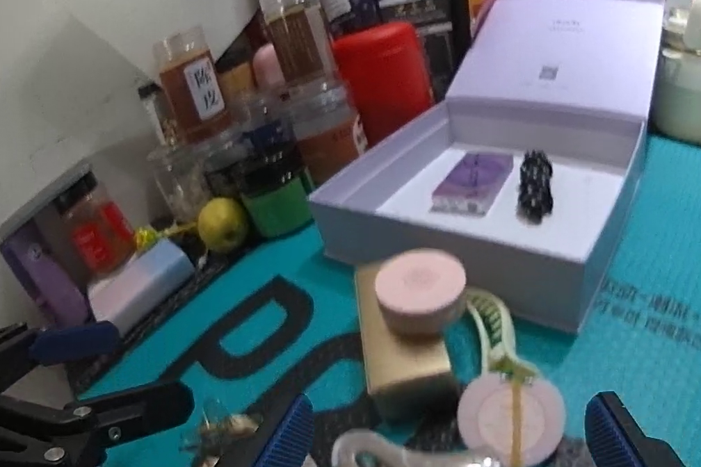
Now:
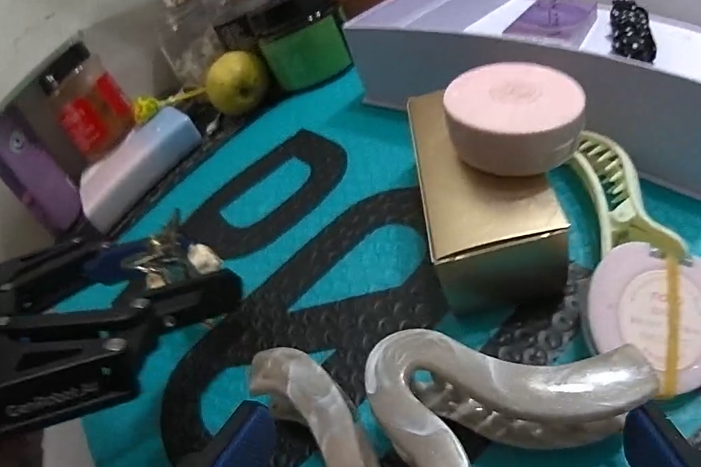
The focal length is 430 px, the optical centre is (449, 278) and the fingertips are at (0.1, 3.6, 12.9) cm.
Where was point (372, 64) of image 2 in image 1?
[328, 228]
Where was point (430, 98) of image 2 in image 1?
[369, 271]
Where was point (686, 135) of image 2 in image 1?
[551, 289]
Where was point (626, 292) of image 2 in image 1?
[482, 407]
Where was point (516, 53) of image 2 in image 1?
[425, 239]
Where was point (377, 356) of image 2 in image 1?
[338, 446]
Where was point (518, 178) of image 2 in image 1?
[422, 336]
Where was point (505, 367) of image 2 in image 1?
[407, 454]
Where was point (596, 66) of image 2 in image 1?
[482, 246]
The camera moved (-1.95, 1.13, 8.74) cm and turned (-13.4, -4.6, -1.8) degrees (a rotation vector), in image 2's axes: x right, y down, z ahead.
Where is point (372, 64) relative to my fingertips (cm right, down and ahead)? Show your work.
In image 1: (328, 228)
Lens distortion: too large to triangulate
Depth: about 23.6 cm
Right of the camera: about -4.7 cm
Down from the camera: about -13.0 cm
From the fingertips = (right, down, depth) - fingertips = (-4.7, -13.0, 23.6) - (0.1, 3.6, 12.9) = (-4.8, -16.6, 10.7) cm
Between the fingers? no
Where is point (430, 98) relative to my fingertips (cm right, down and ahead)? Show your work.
In image 1: (369, 271)
Lens distortion: too large to triangulate
Depth: about 18.6 cm
Right of the camera: about -0.8 cm
Down from the camera: about -8.3 cm
From the fingertips = (right, down, depth) - fingertips = (-0.8, -8.3, 18.6) - (0.1, 3.6, 12.9) = (-0.9, -11.9, 5.7) cm
Between the fingers? no
